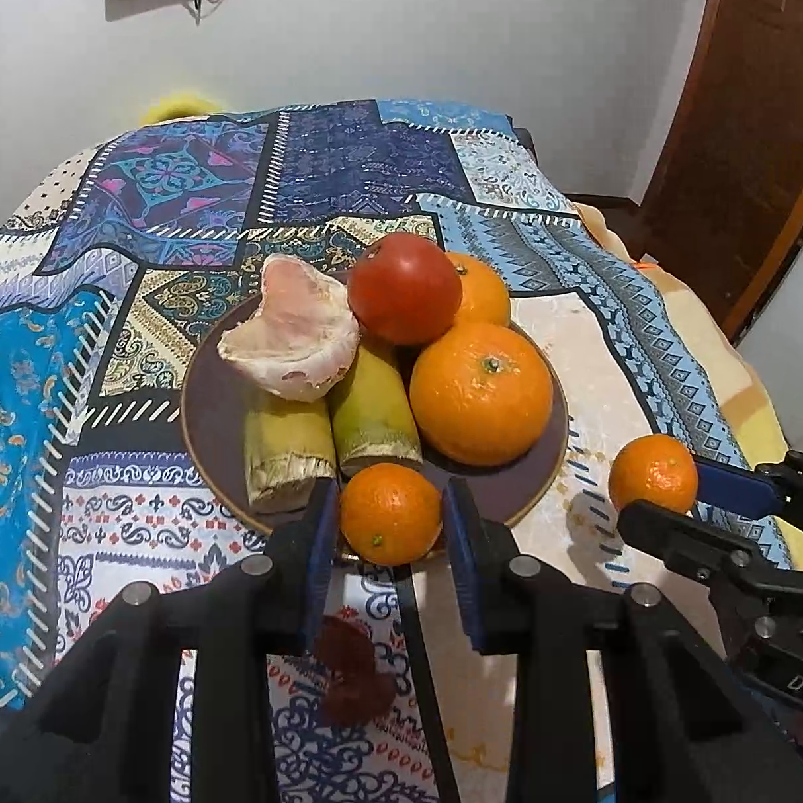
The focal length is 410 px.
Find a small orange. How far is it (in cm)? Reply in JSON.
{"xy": [391, 509], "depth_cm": 12.5}
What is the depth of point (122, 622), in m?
0.05
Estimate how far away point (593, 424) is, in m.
0.21
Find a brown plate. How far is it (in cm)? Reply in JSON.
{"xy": [211, 399], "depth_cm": 17.9}
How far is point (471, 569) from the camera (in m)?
0.08
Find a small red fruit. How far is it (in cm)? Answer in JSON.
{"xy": [405, 292], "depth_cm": 15.8}
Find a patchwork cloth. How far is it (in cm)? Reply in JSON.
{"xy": [56, 381], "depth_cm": 17.1}
